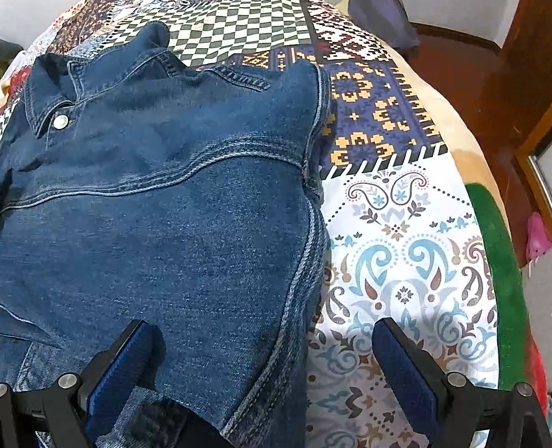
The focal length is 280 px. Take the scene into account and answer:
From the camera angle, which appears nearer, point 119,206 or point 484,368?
point 484,368

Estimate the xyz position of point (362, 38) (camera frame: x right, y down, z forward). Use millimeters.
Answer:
(96, -201, 245)

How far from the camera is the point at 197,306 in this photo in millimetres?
109

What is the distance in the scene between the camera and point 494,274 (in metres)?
0.107

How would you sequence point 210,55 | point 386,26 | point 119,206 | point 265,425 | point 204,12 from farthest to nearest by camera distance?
point 386,26, point 204,12, point 210,55, point 119,206, point 265,425

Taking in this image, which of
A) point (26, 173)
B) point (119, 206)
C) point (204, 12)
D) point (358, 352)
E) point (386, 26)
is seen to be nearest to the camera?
point (358, 352)

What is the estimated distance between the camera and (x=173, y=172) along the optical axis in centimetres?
14.7

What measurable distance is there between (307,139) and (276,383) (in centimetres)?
12.4

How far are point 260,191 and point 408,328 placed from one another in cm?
9.8

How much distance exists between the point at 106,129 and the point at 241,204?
7.01 inches

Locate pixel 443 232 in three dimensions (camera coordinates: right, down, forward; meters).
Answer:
(0.089, 0.003, 0.130)

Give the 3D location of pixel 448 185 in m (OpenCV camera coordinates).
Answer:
(0.101, -0.024, 0.140)

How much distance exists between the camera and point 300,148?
14.6 cm

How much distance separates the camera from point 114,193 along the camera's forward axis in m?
0.155

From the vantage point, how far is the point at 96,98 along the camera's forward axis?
21.6cm

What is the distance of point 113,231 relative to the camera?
0.136 metres

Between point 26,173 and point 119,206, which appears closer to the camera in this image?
point 119,206

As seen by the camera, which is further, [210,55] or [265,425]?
[210,55]

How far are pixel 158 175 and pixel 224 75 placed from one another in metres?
0.122

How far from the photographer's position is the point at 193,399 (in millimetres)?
86

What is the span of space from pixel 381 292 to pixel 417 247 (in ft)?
0.101

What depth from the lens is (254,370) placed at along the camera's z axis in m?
0.093

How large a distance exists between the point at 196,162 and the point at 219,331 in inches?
3.44
